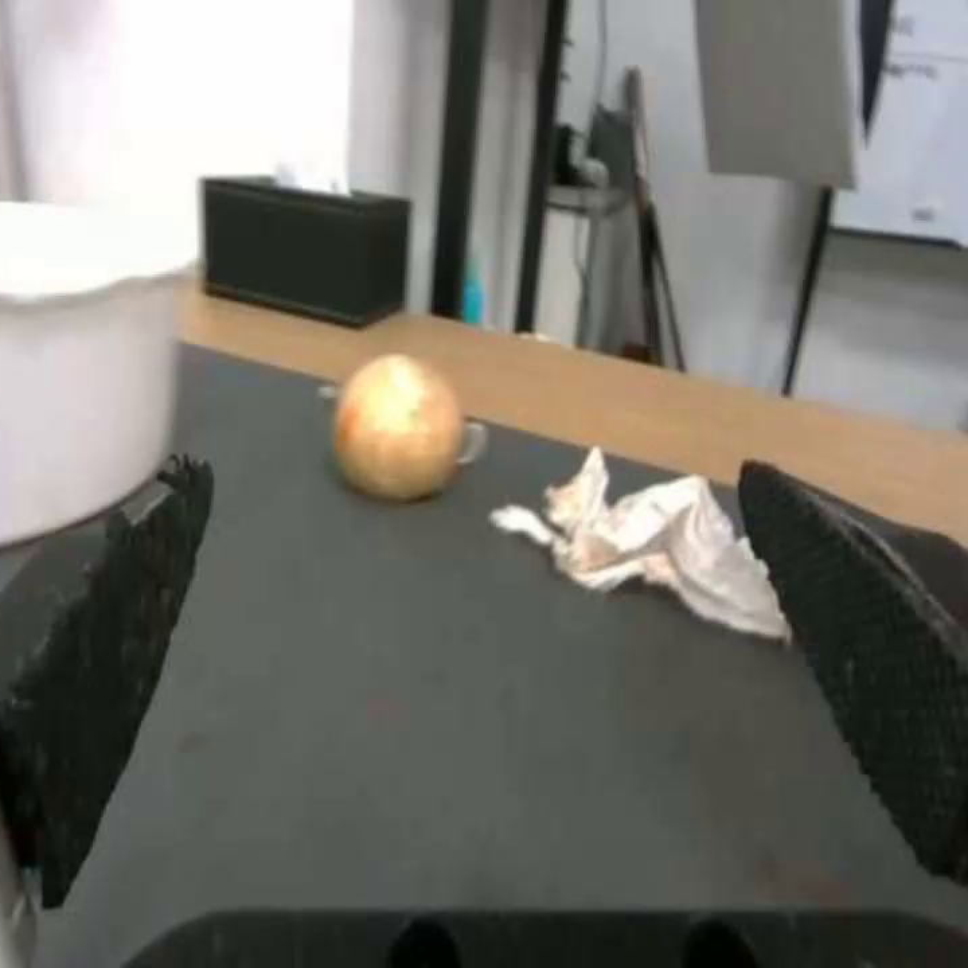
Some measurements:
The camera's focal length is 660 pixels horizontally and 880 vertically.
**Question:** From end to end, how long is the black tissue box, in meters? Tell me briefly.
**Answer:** About 0.229 m, I think.

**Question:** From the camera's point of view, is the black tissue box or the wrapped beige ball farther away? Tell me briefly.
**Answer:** I'd go with the black tissue box.

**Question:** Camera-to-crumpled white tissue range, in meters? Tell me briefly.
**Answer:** Roughly 0.328 m from the viewpoint.

